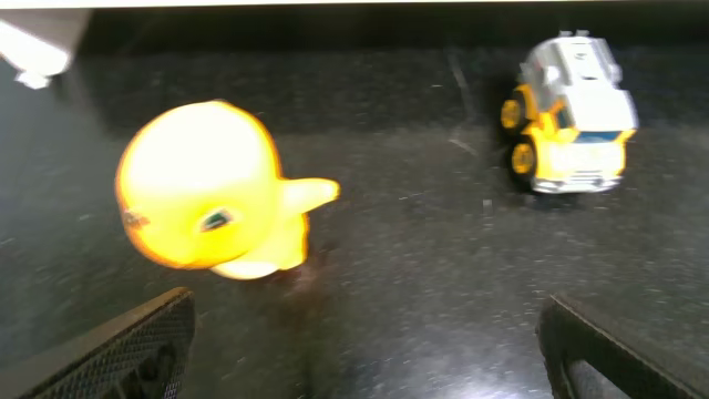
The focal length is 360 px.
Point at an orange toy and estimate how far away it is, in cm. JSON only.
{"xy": [213, 208], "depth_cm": 13.5}
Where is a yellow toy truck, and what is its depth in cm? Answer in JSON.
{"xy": [569, 120], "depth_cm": 23.2}
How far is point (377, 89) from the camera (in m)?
0.328
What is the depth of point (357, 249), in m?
0.260
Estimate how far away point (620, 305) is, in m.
0.240
